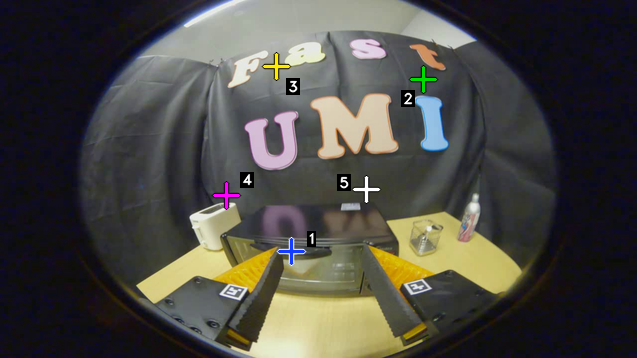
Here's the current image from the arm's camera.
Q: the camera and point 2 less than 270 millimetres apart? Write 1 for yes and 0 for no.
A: 0
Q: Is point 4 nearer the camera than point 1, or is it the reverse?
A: point 1
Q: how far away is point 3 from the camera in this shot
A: 680 millimetres
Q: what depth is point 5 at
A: 743 millimetres
